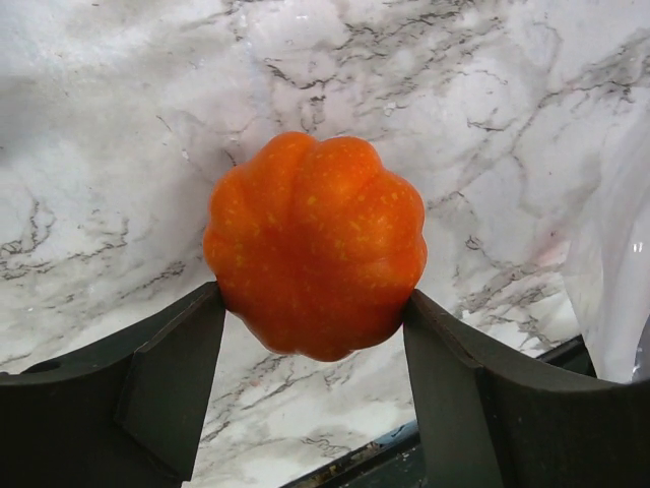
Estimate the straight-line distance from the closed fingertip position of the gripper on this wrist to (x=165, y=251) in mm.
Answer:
75

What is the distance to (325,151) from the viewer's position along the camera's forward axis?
0.134 metres

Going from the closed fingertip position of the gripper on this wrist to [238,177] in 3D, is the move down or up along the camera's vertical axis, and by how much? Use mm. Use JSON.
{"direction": "up", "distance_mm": 44}

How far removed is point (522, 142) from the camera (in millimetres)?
232

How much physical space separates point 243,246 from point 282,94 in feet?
0.246

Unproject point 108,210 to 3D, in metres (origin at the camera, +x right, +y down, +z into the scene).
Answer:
(-0.091, -0.016, 0.164)

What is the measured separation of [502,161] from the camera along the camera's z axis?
0.231 m

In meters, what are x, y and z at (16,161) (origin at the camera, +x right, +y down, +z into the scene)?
(-0.116, -0.033, 0.147)

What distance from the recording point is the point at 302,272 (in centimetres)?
13.7

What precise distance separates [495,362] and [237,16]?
0.508 ft

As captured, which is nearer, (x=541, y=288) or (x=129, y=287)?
(x=129, y=287)

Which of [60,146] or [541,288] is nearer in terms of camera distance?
[60,146]

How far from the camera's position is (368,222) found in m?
0.129

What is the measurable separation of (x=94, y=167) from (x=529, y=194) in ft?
0.781

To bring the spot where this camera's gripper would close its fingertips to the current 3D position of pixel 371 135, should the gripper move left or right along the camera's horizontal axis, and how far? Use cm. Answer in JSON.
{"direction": "right", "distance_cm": 2.8}

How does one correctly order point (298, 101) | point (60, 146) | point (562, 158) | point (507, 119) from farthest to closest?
point (562, 158)
point (507, 119)
point (298, 101)
point (60, 146)

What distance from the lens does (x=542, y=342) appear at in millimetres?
310

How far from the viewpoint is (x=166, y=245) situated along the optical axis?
0.178 m

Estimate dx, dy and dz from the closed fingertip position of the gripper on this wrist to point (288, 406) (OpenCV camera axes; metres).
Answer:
(-0.017, 0.075, 0.088)

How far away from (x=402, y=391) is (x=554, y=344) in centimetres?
34.1

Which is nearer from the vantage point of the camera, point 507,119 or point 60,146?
point 60,146

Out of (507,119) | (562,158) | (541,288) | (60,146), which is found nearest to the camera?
(60,146)

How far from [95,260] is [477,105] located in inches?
7.96

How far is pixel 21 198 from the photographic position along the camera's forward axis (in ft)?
0.498

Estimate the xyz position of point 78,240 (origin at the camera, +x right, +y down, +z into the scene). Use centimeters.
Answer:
(-10.4, -0.4, 16.4)

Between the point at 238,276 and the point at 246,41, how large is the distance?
9.6 cm

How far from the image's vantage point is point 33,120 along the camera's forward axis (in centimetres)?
14.5
